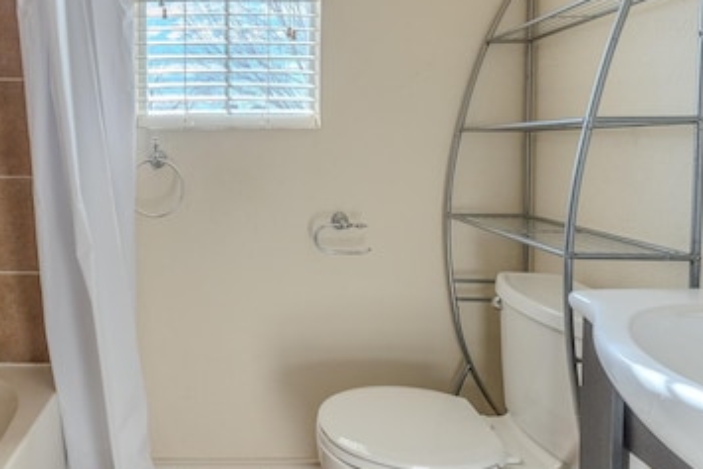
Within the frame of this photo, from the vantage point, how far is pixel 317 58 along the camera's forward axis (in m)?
1.52

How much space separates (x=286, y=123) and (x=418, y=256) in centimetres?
60

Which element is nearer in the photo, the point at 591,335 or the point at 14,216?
the point at 591,335

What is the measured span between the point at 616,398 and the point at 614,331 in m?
0.16

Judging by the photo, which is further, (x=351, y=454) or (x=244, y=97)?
(x=244, y=97)

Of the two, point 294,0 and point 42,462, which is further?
point 294,0

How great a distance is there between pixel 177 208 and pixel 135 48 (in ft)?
1.70

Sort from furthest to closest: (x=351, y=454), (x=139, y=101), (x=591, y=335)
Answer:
1. (x=139, y=101)
2. (x=351, y=454)
3. (x=591, y=335)

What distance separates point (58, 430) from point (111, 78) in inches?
39.5

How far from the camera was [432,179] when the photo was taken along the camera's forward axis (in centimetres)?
166

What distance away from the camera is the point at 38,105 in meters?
1.13

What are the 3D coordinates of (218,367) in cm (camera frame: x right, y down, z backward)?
(-44, 42, -164)

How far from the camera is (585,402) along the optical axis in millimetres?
962

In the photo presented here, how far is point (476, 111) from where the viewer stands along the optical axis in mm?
1657

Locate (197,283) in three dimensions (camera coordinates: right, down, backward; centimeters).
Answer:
(-50, 15, -157)

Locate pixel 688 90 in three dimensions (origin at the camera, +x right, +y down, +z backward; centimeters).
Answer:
(66, -31, -117)

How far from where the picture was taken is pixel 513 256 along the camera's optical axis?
1755 mm

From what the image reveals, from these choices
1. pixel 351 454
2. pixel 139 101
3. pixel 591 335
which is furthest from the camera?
pixel 139 101

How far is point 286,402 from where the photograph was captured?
171 cm

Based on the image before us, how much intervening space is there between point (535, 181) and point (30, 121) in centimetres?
149

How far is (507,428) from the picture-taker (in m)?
1.43

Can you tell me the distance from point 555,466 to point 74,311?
122 centimetres

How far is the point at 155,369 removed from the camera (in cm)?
160
